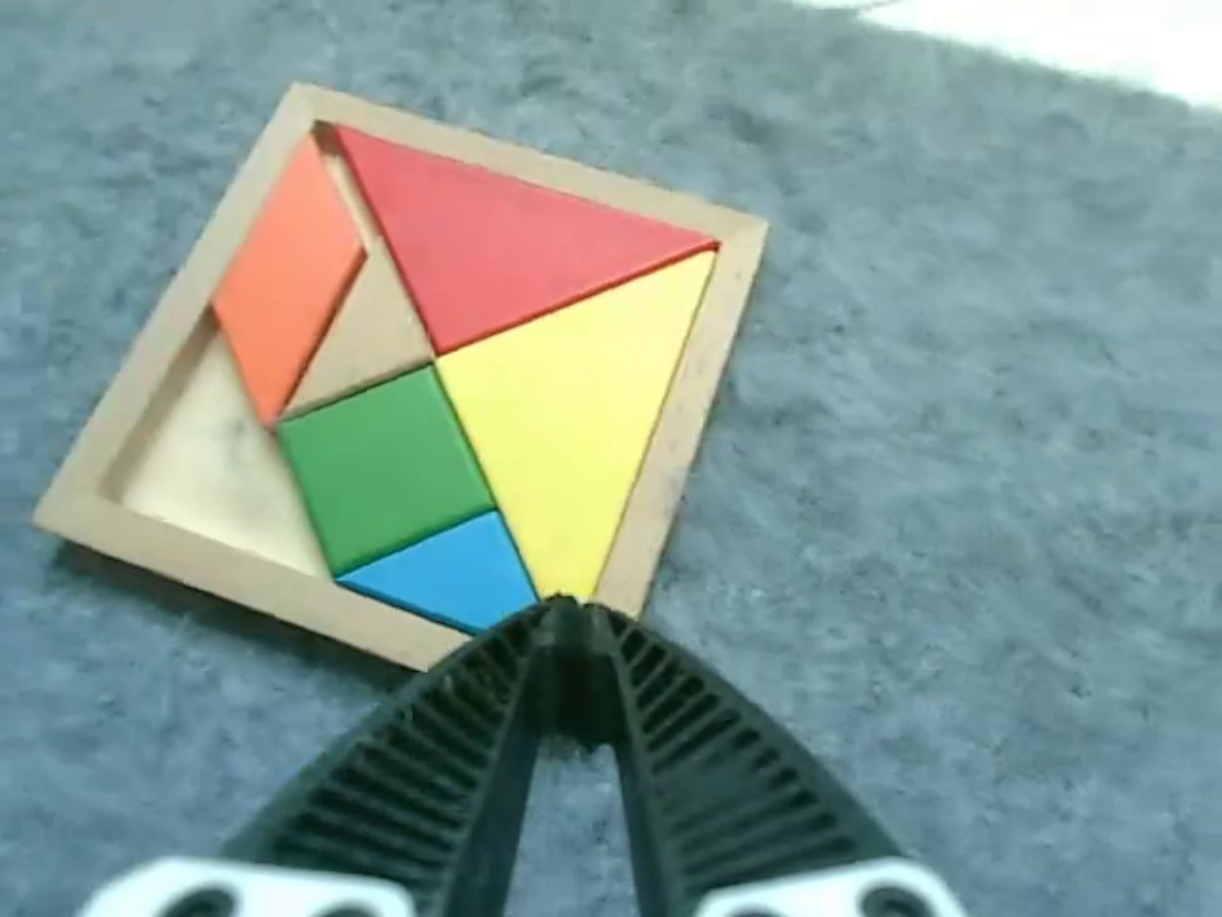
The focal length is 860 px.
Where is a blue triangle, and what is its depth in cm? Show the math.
Location: (461, 577)
Opposite edges: (418, 544), (454, 628)
Apparent span = sqrt((454 - 418)^2 + (628 - 544)^2) = 91 px
Real span: about 1.8 cm
Distance from the camera = focal length * real span / apparent span = 860 * 1.8 / 91 = 17.0 cm
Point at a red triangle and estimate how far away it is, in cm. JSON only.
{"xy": [493, 249], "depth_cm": 19.3}
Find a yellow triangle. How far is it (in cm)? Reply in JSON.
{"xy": [558, 396], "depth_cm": 18.1}
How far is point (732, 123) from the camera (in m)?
0.217
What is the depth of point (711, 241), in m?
0.195
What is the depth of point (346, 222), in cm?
19.6
